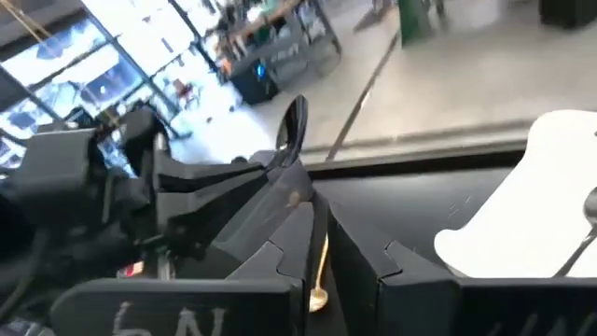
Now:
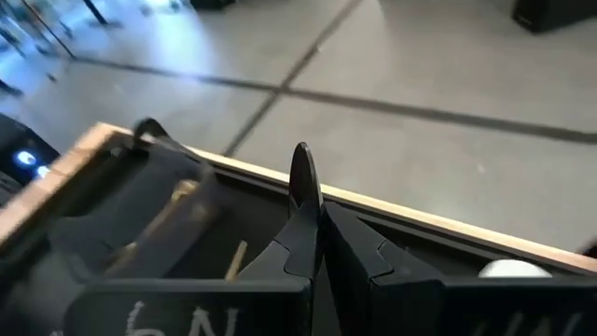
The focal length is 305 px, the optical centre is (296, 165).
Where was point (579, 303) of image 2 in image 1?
on the gripper
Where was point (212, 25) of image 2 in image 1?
[264, 114]
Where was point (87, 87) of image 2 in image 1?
hidden
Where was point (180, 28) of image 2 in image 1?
[239, 123]
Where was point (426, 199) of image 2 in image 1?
hidden
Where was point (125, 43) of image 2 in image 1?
[197, 147]
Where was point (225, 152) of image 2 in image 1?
hidden
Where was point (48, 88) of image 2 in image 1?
hidden
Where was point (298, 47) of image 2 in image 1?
[342, 109]
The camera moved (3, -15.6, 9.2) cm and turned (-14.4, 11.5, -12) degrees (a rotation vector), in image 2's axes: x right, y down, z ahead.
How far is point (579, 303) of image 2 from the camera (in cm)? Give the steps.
In image 1: it moves with the camera, so can't triangulate
Depth ≈ 3.4 cm
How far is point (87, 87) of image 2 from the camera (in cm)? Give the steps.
In image 1: hidden, so can't triangulate
Depth ≈ 282.4 cm
